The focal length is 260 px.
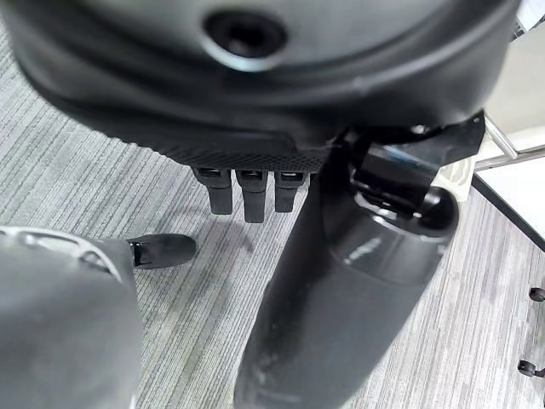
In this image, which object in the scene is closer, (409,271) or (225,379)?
(409,271)

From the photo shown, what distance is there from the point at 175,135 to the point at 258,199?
10.8cm

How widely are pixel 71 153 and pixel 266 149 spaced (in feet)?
1.949

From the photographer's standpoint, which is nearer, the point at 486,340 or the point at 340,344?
the point at 340,344

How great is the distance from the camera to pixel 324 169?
0.228 ft

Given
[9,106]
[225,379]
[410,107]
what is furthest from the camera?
[225,379]

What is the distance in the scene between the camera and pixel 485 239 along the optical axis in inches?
41.30

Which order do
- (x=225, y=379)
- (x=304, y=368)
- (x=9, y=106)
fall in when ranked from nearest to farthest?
(x=304, y=368)
(x=9, y=106)
(x=225, y=379)

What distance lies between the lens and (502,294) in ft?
3.568

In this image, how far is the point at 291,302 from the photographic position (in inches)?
2.92

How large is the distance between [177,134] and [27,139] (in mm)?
611

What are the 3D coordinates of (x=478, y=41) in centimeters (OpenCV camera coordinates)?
(3.3, -2.9, 4.3)

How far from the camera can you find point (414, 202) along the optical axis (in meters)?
0.063

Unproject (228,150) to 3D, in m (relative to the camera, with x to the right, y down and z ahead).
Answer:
(-0.016, -0.018, 0.072)

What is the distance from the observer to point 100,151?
1.689 feet

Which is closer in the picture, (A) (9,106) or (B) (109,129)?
(B) (109,129)

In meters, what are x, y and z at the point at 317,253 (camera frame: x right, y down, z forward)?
(0.008, 0.010, 0.066)

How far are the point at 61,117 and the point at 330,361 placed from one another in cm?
64.9

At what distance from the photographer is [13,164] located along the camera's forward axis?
1.495 feet

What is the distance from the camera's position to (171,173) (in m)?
0.568

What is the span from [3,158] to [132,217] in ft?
0.752

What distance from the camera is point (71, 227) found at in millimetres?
486
